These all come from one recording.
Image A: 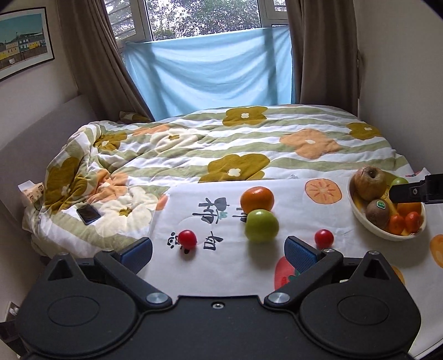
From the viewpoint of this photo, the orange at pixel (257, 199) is 358mm away.
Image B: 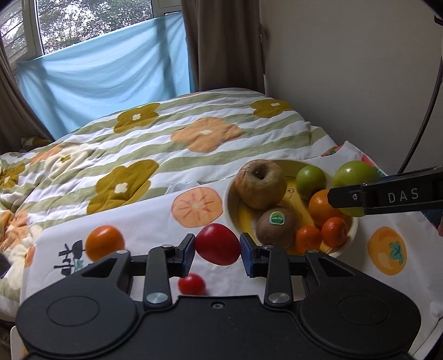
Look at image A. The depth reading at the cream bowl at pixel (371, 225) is 275mm.
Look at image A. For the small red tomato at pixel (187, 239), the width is 35mm.
